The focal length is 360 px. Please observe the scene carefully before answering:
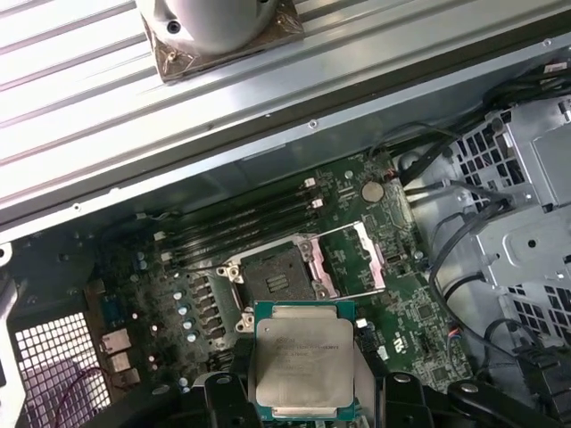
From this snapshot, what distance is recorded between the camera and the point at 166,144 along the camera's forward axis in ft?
1.213

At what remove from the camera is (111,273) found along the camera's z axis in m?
0.339

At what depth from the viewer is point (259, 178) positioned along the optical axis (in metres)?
0.310

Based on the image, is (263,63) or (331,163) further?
(263,63)

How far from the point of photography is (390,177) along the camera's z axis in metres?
0.332

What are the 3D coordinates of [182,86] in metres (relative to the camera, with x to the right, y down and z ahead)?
(-0.108, -0.141, 0.377)

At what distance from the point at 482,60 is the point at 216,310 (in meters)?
0.282

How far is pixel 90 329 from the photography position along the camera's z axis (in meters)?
0.302

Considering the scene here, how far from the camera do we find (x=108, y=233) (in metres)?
0.301

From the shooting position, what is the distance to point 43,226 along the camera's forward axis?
194 millimetres

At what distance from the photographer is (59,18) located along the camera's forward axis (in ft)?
1.267

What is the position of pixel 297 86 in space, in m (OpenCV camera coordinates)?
(0.015, -0.138, 0.371)

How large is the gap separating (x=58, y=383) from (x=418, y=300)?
301 mm

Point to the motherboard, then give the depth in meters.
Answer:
(419, 312), 0.331 meters

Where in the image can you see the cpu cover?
[372, 257]

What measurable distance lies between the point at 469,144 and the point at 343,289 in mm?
175

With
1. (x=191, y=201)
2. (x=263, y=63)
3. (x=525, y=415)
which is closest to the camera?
(x=525, y=415)

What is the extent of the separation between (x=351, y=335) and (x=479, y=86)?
208mm

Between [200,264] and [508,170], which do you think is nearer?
[508,170]
